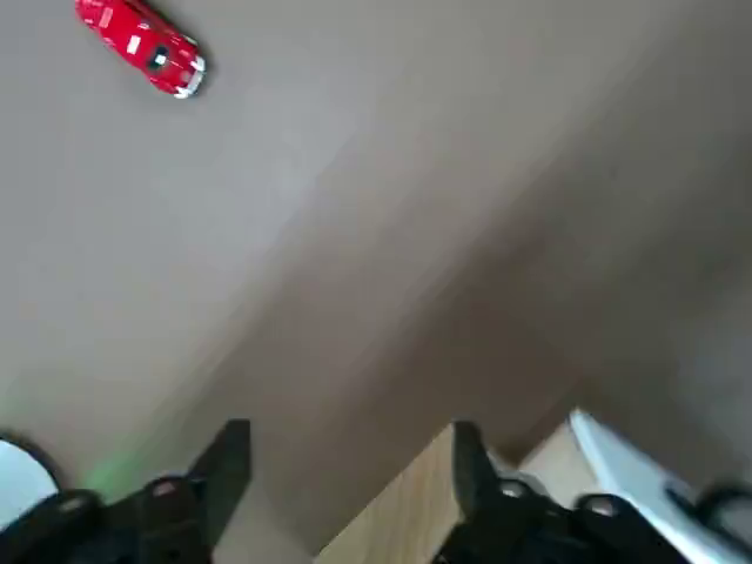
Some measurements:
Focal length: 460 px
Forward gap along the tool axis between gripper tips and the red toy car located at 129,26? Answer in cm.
Something like 21 cm.
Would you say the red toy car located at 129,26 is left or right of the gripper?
Should be left.
